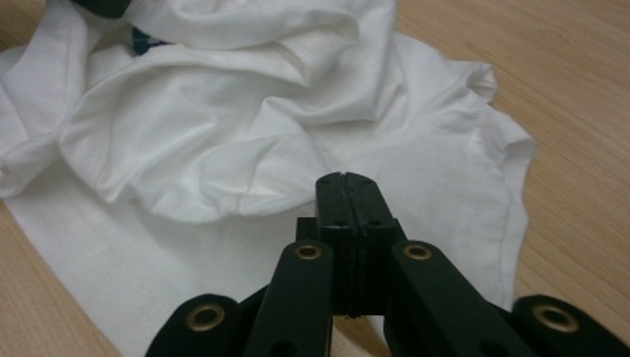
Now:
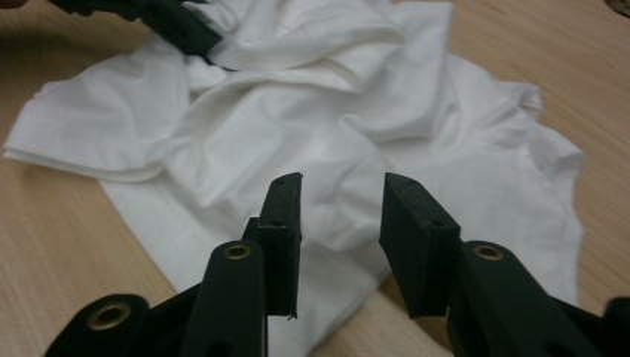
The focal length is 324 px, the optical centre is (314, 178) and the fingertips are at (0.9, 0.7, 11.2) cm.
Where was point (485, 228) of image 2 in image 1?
[423, 217]
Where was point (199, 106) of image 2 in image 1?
[108, 84]
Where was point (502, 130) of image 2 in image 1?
[451, 113]
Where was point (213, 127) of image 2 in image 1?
[124, 109]
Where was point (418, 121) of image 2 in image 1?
[356, 103]
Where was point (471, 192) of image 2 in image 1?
[412, 179]
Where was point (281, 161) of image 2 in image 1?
[199, 146]
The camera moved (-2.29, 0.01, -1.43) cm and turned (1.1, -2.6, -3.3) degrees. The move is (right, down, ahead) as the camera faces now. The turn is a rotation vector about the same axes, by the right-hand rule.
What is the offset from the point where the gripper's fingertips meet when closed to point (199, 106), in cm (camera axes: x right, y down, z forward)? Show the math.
Match in image 1: (108, 84)
Lens distortion: small
Without the rotation = (108, 84) rotated by (-1.1, 2.6, 3.3) degrees = (134, 82)
Shift in x = 134 - 199 = -65 px
Pixels from centre = 134 - 314 = -180 px
Depth = (focal length * move right - pixels from centre * move ahead) / shift = (324 * (-2.29) - (-180) * (-1.43)) / (-65) = (-741.96 - 257.4) / (-65) = -999.36 / (-65) = 15.4 cm
Right of the camera = (x - centre x) * depth / focal length = (199 - 314) * 15.4 / 324 = -5.5 cm
Down from the camera = (y - centre y) * depth / focal length = (106 - 178) * 15.4 / 324 = -3.4 cm
From the fingertips = (right, down, depth) - fingertips = (-5.5, -3.4, 15.4) - (0.9, 0.7, 11.2) = (-6.4, -4.1, 4.2) cm
Is that point where the fingertips would close? no
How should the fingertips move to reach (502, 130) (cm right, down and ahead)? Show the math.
Match in image 1: (451, 113)
Lens distortion: small, but the shift is too small to rely on once the turn is undone
Depth by eye ≈ 18.1 cm
Right of the camera = (x - centre x) * depth / focal length = (502 - 314) * 18.1 / 324 = 10.5 cm
Down from the camera = (y - centre y) * depth / focal length = (130 - 178) * 18.1 / 324 = -2.7 cm
From the fingertips = (right, down, depth) - fingertips = (10.5, -2.7, 18.1) - (0.9, 0.7, 11.2) = (9.6, -3.4, 6.9) cm
Is that point where the fingertips would close? no
